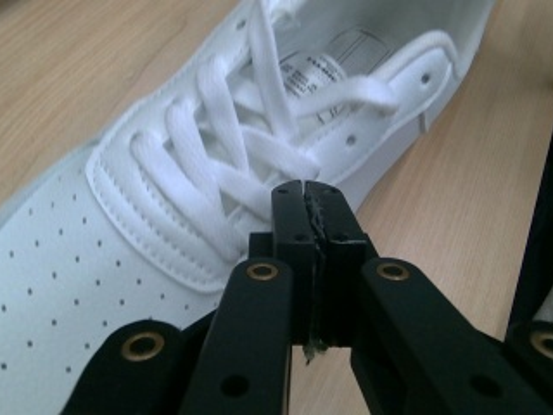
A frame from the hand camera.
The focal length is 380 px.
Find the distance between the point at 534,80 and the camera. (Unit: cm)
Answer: I'd say 31.4 centimetres.
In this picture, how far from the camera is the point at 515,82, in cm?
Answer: The camera is 30.5 centimetres from the point at 515,82.
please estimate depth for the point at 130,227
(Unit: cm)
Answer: 11.5 centimetres.
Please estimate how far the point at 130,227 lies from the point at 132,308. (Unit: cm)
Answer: ~2.6 centimetres
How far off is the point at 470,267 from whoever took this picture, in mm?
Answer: It's 227 millimetres away.
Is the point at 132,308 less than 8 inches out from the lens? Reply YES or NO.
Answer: YES.
